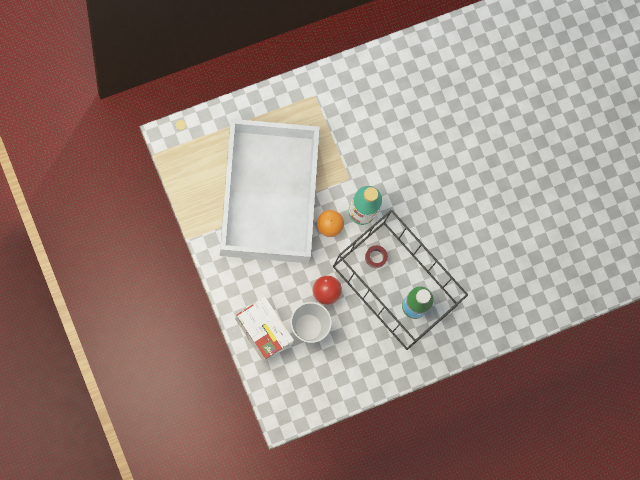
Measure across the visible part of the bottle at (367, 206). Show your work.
Physical size ≈ 6.0 cm
Opposite edges: (353, 199), (377, 211)
Size in pixels = sqrt((377 - 353)^2 + (211 - 199)^2) = 27 px
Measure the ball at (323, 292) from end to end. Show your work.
Physical size ≈ 6.4 cm
Opposite edges: (316, 300), (337, 280)
Size in pixels = sqrt((337 - 316)^2 + (300 - 280)^2) = 29 px
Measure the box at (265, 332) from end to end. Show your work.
Physical size ≈ 11.9 cm
Opposite edges: (249, 307), (279, 352)
Size in pixels = sqrt((279 - 249)^2 + (352 - 307)^2) = 54 px
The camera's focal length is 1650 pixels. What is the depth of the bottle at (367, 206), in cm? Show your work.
Depth = focal length * physical size / size in pixels = 1650 * 6.0 / 27 = 366.7 cm
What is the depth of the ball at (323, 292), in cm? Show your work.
Depth = focal length * physical size / size in pixels = 1650 * 6.4 / 29 = 364.1 cm
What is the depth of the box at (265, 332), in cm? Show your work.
Depth = focal length * physical size / size in pixels = 1650 * 11.9 / 54 = 363.6 cm
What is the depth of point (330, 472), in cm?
432.0
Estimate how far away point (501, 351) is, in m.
3.724
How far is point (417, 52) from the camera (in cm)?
385.2
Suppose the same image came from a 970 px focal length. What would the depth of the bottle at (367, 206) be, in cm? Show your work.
Depth = focal length * physical size / size in pixels = 970 * 6.0 / 27 = 215.6 cm
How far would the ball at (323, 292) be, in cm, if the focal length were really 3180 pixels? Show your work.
Depth = focal length * physical size / size in pixels = 3180 * 6.4 / 29 = 701.8 cm
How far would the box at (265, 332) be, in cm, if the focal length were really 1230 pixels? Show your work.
Depth = focal length * physical size / size in pixels = 1230 * 11.9 / 54 = 271.1 cm
